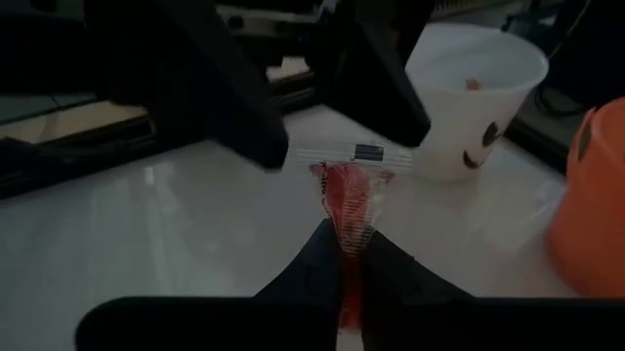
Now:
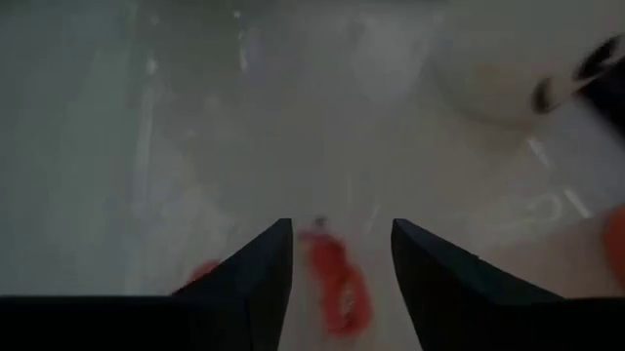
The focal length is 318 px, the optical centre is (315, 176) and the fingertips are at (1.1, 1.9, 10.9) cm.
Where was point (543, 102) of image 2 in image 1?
[472, 163]
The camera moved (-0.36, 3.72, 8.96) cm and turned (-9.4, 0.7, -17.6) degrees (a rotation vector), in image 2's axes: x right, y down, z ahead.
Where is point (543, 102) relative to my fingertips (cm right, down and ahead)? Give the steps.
Match in image 1: (472, 163)
Lens distortion: small
Corrected for the turn = (472, 163) rotated by (9.4, -0.7, 17.6) degrees = (473, 159)
Parallax in x = 473 - 543 = -70 px
Pixels from centre = 473 - 315 = 158 px
Depth = (focal length * move right - pixels from centre * move ahead) / parallax = (318 * (-0.36) - 158 * 8.96) / (-70) = (-114.48 - 1415.68) / (-70) = -1530.16 / (-70) = 21.9 cm
Right of the camera: about 15.9 cm
Down from the camera: about -5.1 cm
From the fingertips = (right, down, depth) - fingertips = (15.9, -5.1, 21.9) - (1.1, 1.9, 10.9) = (14.8, -7.0, 11.0) cm
Between the fingers? no
